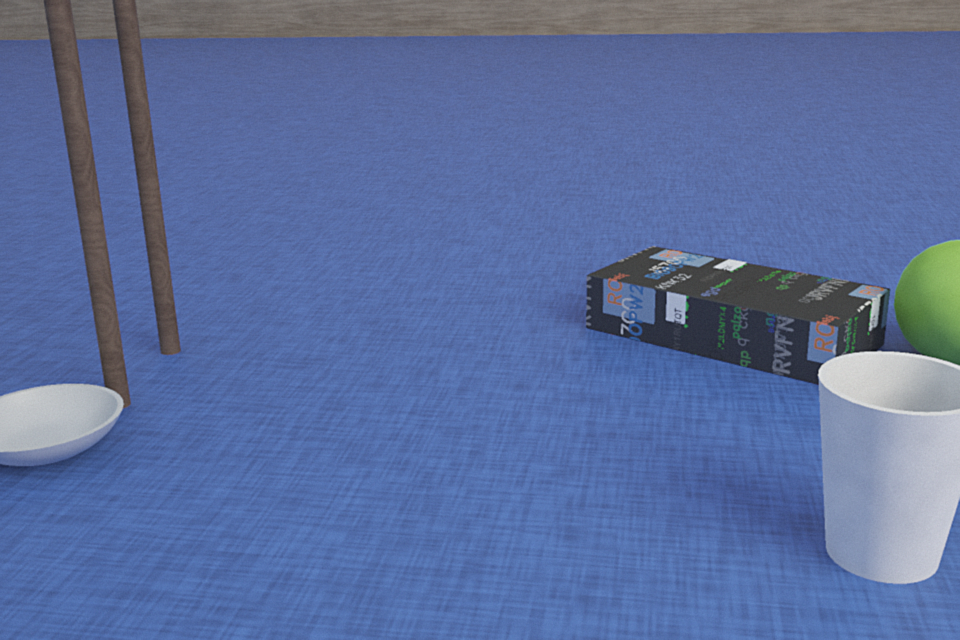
Operator: How far is the bowl at (54, 422) to the cup at (889, 462) (metres)?
Robot: 0.450
Operator: Need to know if the cup at (889, 462) is further from the camera than the box at (736, 311).
Robot: no
Operator: From where this photo was taken, how far away is the bowl at (54, 422) (metres)?
Robot: 0.604
Operator: Which one is more in the foreground, the point at (930, 330) or the point at (351, 602)?
Robot: point at (351, 602)
Operator: Which lies at the greater depth: the point at (881, 371) or the point at (255, 151)?
Robot: point at (255, 151)
